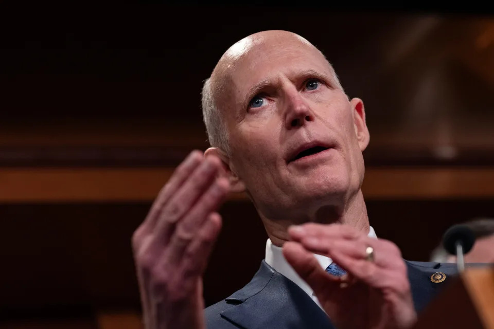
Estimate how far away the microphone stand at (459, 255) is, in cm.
283.2
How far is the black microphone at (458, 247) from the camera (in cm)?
288.3
